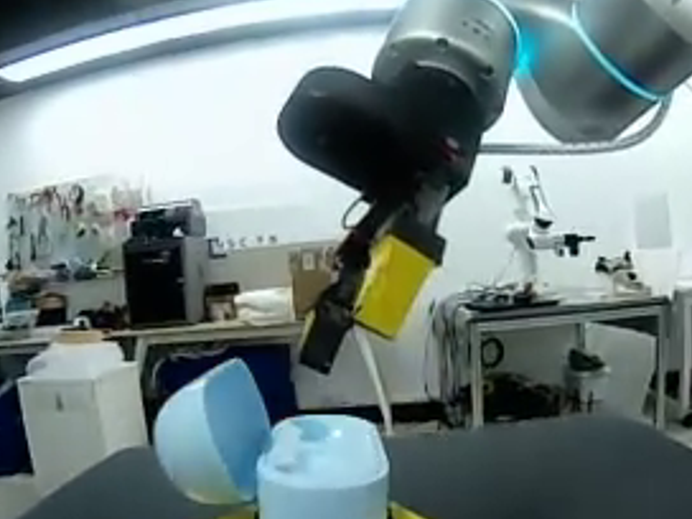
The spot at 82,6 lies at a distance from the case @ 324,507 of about 3.66 m.
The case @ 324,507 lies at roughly 0.08 m from the camera.
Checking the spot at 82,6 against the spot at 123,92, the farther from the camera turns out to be the spot at 123,92.
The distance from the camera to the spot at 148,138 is 3.27 m.
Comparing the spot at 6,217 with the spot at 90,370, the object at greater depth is the spot at 6,217.
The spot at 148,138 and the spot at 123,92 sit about 0.42 m from each other.
